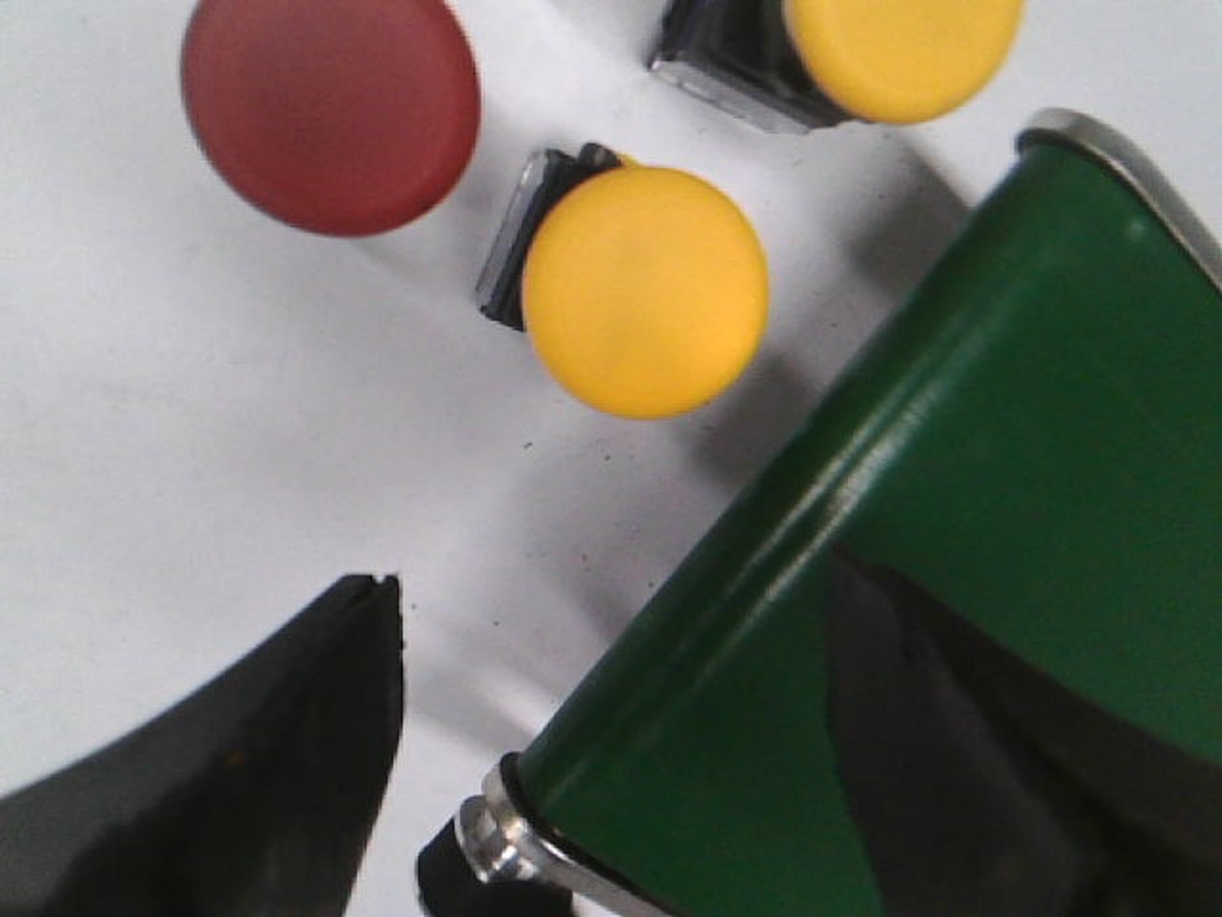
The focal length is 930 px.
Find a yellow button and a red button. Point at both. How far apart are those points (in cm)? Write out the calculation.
Yellow button: pixel (646, 272), depth ≈ 13.8 cm
Red button: pixel (333, 109), depth ≈ 12.4 cm
Offset in the image plane ≈ 4.6 cm
Depth offset = 13.8 - 12.4 = 1.4 cm
Total distance = sqrt(offset in the image plane^2 + depth offset^2) = sqrt(4.6^2 + 1.4^2) = 4.8 cm
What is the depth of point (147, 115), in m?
0.186
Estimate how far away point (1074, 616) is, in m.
0.183
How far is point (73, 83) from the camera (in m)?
0.182
